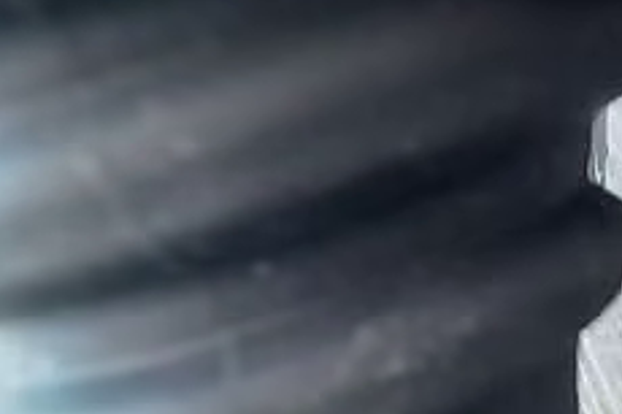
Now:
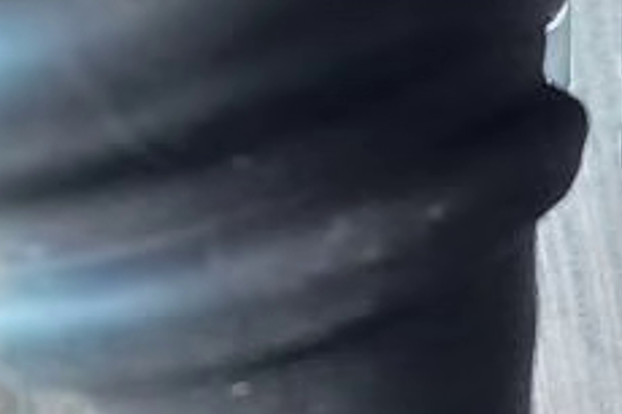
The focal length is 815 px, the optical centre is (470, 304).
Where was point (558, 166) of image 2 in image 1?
on the gripper
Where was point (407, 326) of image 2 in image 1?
on the gripper
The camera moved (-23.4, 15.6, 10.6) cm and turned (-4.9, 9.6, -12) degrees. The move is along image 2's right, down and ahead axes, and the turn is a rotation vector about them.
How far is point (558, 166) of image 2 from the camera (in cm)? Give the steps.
In image 1: it moves with the camera, so can't triangulate
Depth ≈ 7.0 cm
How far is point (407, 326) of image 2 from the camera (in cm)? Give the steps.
In image 1: it moves with the camera, so can't triangulate
Depth ≈ 6.3 cm
